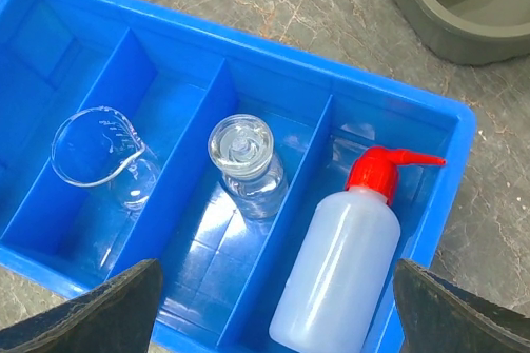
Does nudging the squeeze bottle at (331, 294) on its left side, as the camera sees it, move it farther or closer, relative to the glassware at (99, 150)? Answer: farther
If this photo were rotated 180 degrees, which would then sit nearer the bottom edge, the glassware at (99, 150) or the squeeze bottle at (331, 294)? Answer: the glassware
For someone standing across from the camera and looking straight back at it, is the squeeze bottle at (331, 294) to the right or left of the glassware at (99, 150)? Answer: left
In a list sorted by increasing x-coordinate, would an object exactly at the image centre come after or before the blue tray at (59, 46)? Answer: after
